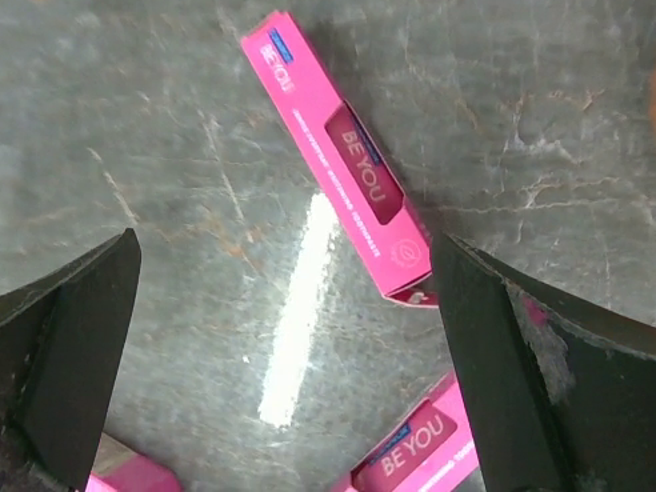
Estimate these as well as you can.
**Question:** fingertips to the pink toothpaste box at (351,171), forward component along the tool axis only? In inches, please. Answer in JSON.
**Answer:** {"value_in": 3.7}

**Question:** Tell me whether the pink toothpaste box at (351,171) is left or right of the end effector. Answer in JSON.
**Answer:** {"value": "right"}

